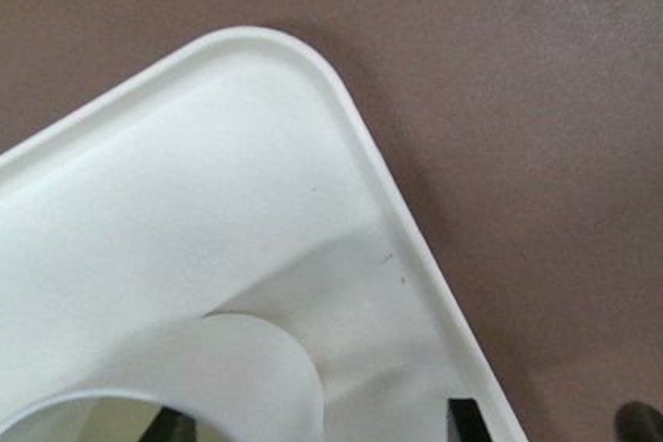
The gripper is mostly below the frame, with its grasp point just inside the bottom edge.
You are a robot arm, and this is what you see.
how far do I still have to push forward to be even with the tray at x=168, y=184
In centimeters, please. 3.8 cm.
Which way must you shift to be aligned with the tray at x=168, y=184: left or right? Left.
